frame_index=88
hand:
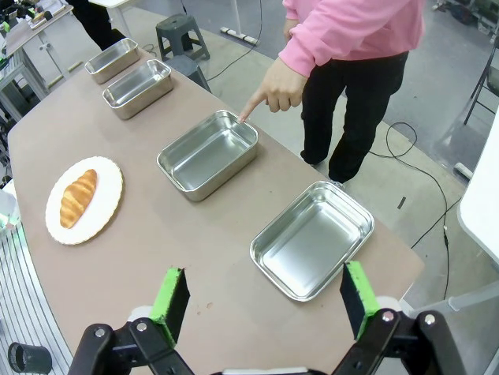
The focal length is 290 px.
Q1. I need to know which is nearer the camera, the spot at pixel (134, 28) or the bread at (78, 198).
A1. The bread at (78, 198) is closest.

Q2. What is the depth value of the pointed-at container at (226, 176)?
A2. The depth is 0.53 metres.

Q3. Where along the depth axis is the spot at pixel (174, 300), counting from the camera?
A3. Close to 0.13 metres.

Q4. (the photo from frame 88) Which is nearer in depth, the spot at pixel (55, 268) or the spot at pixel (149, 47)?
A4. The spot at pixel (55, 268) is closer to the camera.

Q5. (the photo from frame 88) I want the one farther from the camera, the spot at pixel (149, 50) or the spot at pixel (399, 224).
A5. It would be the spot at pixel (149, 50).

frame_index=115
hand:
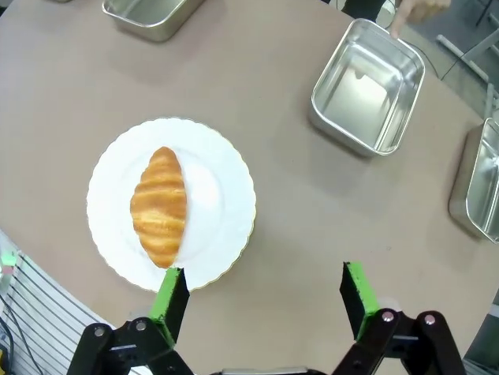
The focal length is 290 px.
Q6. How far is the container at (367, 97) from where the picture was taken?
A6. The depth is 0.38 metres.

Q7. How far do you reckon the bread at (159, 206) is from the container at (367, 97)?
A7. Looks like 0.32 metres.

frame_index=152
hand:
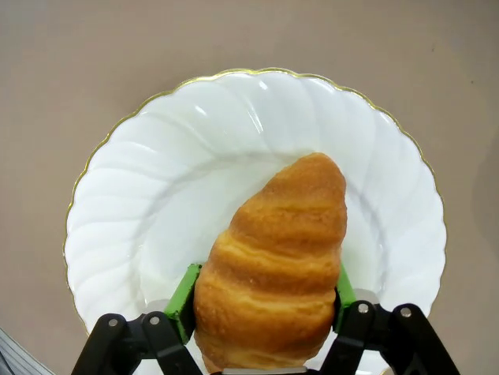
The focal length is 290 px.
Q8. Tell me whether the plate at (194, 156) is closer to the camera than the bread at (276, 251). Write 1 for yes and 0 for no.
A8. 0

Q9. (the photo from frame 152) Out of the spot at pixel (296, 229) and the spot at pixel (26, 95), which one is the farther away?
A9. I'd go with the spot at pixel (26, 95).

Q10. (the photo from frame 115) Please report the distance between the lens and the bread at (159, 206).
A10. Estimated at 0.31 metres.

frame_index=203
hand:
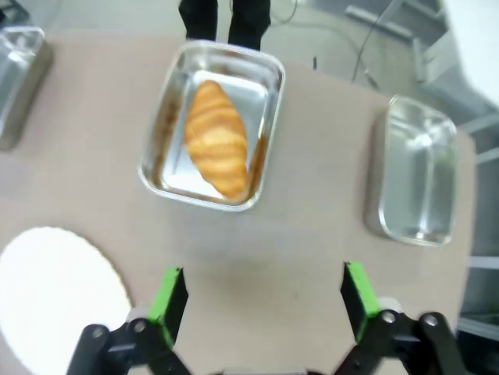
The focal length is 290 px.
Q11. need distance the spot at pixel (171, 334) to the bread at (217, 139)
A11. They're about 0.21 metres apart.

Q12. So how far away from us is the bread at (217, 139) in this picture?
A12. Its depth is about 0.29 metres.

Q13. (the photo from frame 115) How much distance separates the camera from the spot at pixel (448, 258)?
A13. Roughly 0.37 metres.

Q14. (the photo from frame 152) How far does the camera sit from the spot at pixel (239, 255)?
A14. Estimated at 0.11 metres.

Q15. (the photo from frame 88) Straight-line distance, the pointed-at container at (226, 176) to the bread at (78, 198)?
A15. I'd say 0.33 metres.

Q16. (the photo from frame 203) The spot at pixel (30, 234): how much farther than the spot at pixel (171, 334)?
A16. The spot at pixel (30, 234) is farther by 0.17 metres.

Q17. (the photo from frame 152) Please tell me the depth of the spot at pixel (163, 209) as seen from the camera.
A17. Maybe 0.14 metres.

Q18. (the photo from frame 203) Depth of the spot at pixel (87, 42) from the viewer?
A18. Its depth is about 0.34 metres.

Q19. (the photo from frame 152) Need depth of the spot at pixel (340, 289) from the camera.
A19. The spot at pixel (340, 289) sits about 0.12 metres away.

